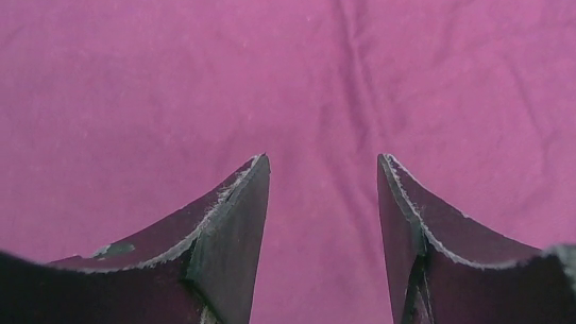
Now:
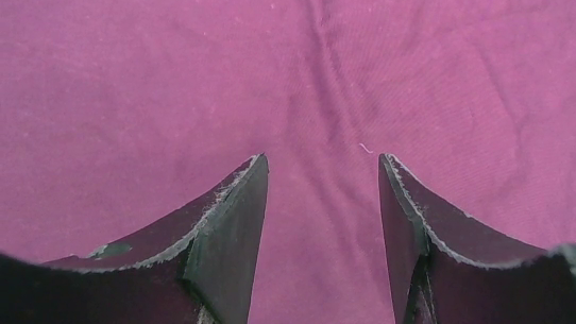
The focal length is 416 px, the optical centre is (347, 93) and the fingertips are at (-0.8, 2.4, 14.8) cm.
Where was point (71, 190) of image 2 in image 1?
[122, 187]
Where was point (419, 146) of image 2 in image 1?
[445, 158]
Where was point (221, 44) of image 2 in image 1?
[260, 54]
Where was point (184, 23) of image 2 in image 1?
[226, 35]
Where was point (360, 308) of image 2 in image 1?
[381, 310]
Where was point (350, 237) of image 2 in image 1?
[373, 242]
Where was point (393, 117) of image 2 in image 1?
[421, 129]
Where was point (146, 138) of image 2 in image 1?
[189, 142]
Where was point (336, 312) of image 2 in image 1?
[358, 313]
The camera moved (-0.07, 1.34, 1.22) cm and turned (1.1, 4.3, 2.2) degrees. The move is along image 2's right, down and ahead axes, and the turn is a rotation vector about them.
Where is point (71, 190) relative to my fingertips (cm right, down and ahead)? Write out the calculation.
In image 1: (122, 187)
Lens distortion: small
Without the rotation = (122, 187) rotated by (-1.1, -4.3, -2.2) degrees = (83, 210)
Parallax in y = 210 - 190 = 20 px
Pixels from centre = 210 - 93 = 117 px
Depth = (focal length × move down - pixels from centre × move ahead) / parallax = (416 × 1.34 - 117 × 1.22) / 20 = (557.44 - 142.74) / 20 = 414.7 / 20 = 20.7 cm
Right of the camera ≈ -13.9 cm
Down from the camera ≈ 4.9 cm
Offset = (right, down, depth) - fingertips = (-13.9, 4.9, 20.7) - (-0.8, 2.4, 14.8) = (-13.1, 2.5, 5.9) cm
Would closing now pinch that exact spot? no
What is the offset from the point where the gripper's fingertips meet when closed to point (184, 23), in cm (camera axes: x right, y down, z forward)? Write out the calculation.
In image 1: (226, 35)
Lens distortion: small
Without the rotation = (226, 35) rotated by (-1.1, -4.3, -2.2) degrees = (190, 47)
Parallax in y = 47 - 23 = 24 px
Pixels from centre = 47 - 93 = -46 px
Depth = (focal length × move down - pixels from centre × move ahead) / parallax = (416 × 1.34 - (-46) × 1.22) / 24 = (557.44 - (-56.12)) / 24 = 613.56 / 24 = 25.6 cm
Right of the camera = (x - centre x) × depth / focal length = (184 - 347) × 25.6 / 416 = -10.0 cm
Down from the camera = (y - centre y) × depth / focal length = (23 - 93) × 25.6 / 416 = -4.3 cm
Offset = (right, down, depth) - fingertips = (-10.0, -4.3, 25.6) - (-0.8, 2.4, 14.8) = (-9.2, -6.7, 10.8) cm
Would closing now pinch that exact spot? no
